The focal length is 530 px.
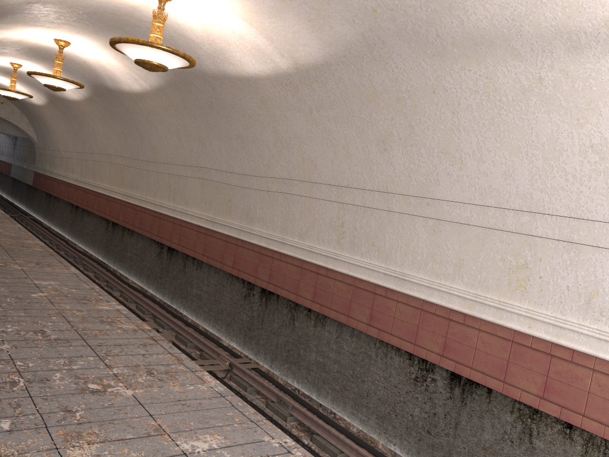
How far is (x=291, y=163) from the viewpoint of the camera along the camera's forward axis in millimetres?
8278

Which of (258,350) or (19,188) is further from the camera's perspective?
(19,188)

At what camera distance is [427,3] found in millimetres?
4634

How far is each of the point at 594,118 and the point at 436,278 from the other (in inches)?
99.0

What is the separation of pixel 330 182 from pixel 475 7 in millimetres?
3608

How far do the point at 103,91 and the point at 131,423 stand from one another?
1070 cm

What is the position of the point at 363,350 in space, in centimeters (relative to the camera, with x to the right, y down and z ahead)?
(80, 166, 716)

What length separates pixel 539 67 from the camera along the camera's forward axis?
4471mm

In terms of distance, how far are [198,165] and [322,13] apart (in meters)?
5.99

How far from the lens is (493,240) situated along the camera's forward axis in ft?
18.5

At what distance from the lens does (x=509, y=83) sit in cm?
478

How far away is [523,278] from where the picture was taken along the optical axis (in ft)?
17.7

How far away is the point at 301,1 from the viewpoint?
5.49 m

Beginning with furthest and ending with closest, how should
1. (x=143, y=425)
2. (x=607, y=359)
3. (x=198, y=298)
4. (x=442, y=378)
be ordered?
(x=198, y=298), (x=442, y=378), (x=607, y=359), (x=143, y=425)

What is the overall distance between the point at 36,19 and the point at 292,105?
4330 millimetres

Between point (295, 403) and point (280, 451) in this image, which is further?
point (295, 403)

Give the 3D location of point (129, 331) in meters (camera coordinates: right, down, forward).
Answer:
(-2.04, 1.20, 6.17)

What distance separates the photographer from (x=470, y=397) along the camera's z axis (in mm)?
5834

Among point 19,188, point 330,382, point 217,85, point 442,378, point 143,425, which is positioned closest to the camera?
point 143,425

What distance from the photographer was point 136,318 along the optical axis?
22.1 ft

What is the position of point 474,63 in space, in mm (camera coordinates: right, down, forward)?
(1580, -1531, 4891)

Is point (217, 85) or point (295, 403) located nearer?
point (295, 403)

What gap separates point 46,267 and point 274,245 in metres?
3.81
